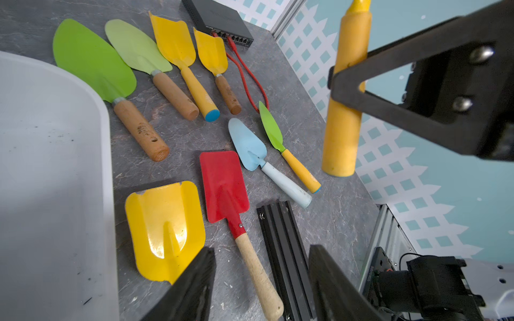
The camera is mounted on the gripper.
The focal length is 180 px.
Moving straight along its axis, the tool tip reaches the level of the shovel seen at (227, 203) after 13.4 cm.
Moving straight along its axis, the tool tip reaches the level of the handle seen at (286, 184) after 20.2 cm.
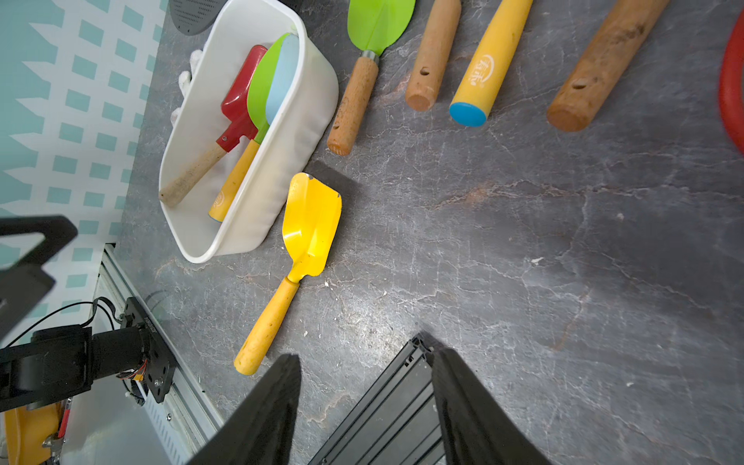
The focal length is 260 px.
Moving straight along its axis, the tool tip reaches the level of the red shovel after 27.7 cm.
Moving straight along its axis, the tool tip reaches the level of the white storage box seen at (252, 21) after 27.6 cm.
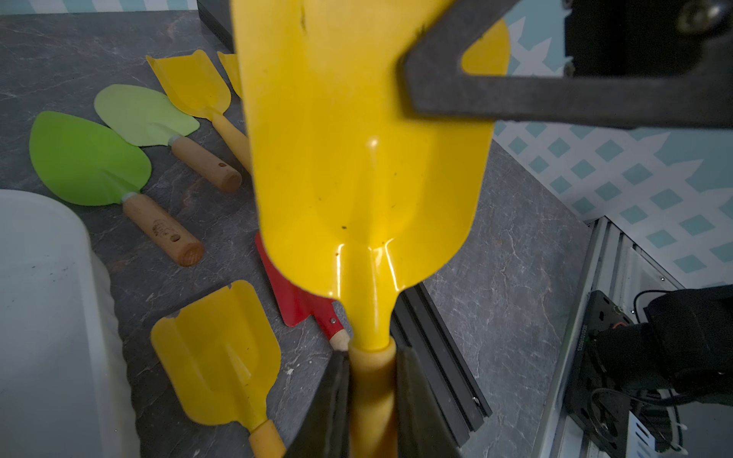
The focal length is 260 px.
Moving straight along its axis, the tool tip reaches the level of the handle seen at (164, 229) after 11.9 cm.
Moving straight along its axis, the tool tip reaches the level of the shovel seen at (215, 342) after 7.3 cm.
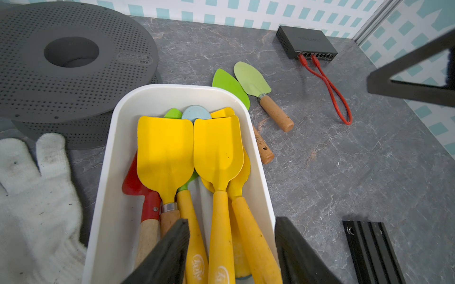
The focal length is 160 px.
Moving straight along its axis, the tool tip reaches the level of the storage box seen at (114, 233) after 3.3 cm.
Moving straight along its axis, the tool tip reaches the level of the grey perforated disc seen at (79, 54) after 19.0 cm.
